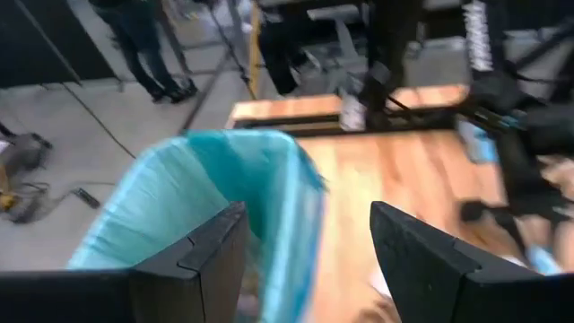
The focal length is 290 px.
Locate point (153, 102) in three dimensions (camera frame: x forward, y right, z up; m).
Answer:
(2.559, -1.201, 0.547)

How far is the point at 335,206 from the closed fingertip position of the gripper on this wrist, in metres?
0.488

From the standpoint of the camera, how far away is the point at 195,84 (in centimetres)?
267.9

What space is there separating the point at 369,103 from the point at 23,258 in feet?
6.561

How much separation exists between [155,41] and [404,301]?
2.476 m

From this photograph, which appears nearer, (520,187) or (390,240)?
(390,240)

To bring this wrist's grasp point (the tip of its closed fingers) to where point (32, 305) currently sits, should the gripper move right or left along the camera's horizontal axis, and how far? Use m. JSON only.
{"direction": "left", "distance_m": 0.041}

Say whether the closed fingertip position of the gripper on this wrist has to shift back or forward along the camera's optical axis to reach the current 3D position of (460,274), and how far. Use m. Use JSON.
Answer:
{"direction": "back", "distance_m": 0.049}

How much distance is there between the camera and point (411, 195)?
1.867 ft

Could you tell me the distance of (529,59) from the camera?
53.3 centimetres

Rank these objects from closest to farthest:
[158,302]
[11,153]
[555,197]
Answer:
[158,302], [555,197], [11,153]

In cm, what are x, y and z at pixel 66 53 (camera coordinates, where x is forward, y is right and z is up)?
(269.8, -209.1, 104.3)

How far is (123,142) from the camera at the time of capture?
86.84 inches

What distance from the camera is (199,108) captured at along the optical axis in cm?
236.7

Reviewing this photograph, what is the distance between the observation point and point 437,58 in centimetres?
206.9

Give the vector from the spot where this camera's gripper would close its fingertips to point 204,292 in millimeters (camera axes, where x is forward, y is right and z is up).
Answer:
(-50, -28, -7)

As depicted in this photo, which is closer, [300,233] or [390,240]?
[390,240]

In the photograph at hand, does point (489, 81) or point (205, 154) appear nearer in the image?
point (205, 154)

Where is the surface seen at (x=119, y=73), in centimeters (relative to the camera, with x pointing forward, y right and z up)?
(295.7, -174.2, 93.8)

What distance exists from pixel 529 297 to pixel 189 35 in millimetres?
3087

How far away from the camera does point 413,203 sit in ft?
1.823

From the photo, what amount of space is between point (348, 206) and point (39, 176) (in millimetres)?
2452

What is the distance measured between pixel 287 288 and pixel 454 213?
43.6 cm

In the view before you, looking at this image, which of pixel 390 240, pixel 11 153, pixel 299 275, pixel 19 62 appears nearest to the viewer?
pixel 390 240

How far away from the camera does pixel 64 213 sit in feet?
5.842

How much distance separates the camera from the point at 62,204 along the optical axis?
6.045ft
